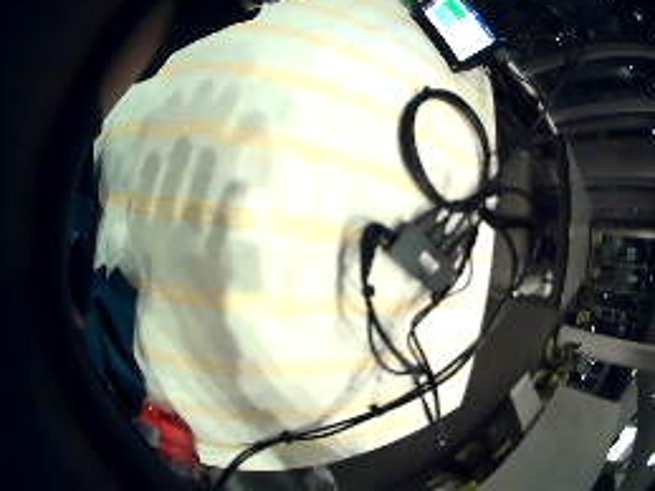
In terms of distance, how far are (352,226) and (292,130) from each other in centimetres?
9.8

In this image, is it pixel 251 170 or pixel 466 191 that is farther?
pixel 466 191

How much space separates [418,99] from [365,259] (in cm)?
19.0

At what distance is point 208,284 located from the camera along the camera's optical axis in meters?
0.142

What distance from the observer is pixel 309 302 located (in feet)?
0.535

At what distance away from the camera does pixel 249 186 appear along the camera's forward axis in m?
0.143

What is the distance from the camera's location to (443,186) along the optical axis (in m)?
0.187

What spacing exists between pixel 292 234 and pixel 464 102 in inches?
11.36

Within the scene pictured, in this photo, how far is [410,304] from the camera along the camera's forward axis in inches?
7.73

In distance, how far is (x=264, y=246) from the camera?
0.492 ft

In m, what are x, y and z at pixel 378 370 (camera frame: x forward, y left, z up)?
(0.190, -0.052, -0.144)

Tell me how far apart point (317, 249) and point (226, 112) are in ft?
0.462

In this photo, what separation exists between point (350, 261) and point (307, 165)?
0.090 m

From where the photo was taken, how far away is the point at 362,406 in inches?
7.66

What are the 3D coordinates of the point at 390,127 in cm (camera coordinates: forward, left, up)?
(16.5, -6.0, 12.0)

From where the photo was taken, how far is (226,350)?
0.149 m

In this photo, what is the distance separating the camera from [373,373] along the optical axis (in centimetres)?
18.8

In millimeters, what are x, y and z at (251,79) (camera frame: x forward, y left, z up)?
(129, 75, 145)

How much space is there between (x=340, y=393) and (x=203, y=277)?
182 mm
